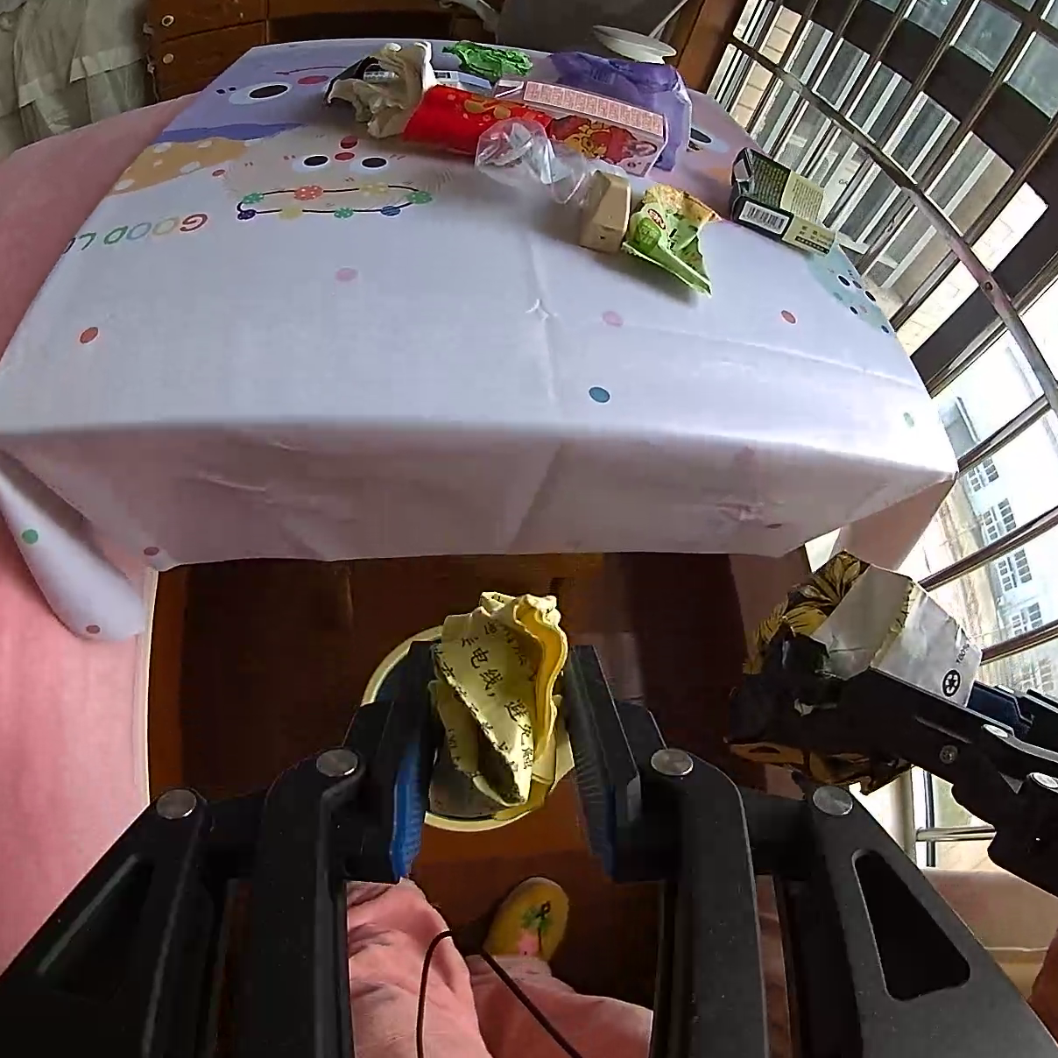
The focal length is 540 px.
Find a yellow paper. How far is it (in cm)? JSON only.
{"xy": [498, 659], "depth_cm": 10.9}
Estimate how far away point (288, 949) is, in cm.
4.3
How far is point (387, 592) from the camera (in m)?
0.888
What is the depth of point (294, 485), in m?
0.274
